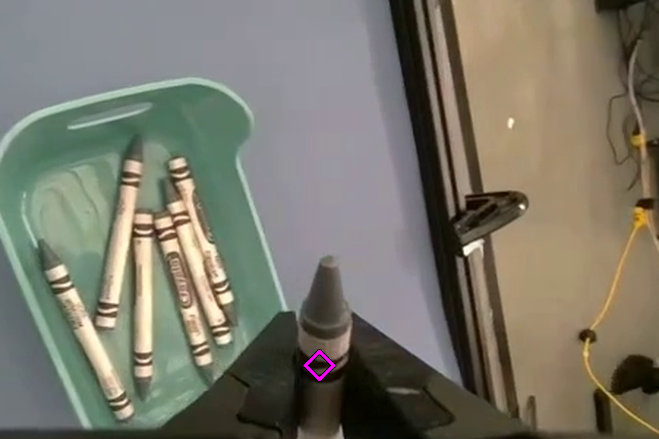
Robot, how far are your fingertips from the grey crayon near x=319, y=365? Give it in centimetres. around 2.5 centimeters
